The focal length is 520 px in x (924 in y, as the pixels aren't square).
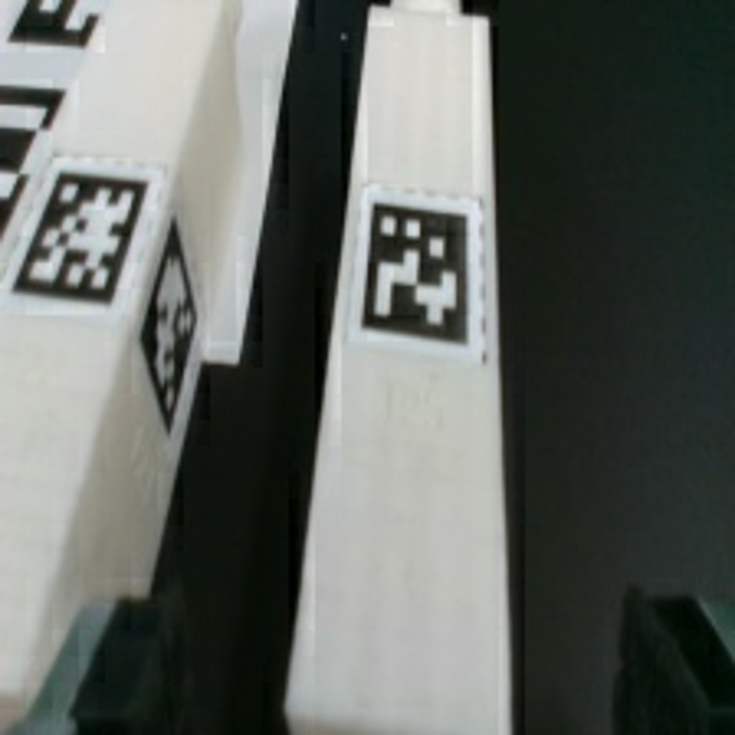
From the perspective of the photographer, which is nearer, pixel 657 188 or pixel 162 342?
pixel 162 342

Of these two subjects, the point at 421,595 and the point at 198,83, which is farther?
the point at 198,83

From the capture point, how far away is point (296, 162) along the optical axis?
0.158m

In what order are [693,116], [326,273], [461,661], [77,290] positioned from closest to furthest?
1. [461,661]
2. [77,290]
3. [326,273]
4. [693,116]

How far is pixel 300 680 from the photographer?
0.070 m

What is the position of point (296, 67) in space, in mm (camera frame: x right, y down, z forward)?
(-26, -56, 176)

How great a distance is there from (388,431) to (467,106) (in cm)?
5.4

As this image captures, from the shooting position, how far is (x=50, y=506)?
0.081 metres

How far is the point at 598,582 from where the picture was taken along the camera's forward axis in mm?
109

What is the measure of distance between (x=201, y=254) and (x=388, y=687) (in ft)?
0.267

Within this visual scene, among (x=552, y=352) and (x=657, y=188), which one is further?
(x=657, y=188)

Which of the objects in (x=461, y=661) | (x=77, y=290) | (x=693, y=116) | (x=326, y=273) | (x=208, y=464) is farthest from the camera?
(x=693, y=116)

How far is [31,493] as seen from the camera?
0.267 ft

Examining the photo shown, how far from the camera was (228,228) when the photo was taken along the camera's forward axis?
0.144 m

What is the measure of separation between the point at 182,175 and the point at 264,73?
69mm

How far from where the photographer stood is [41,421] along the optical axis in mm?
86

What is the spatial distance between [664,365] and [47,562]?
0.134 m

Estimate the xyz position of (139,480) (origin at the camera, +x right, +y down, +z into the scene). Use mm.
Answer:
(-45, 13, 101)

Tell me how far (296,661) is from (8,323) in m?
0.066

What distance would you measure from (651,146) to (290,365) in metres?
0.119

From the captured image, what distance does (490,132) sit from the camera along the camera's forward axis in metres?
0.116

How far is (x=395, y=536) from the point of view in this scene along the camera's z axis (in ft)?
0.258

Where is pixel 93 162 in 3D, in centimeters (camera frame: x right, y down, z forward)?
(-5.9, -2.4, 11.1)
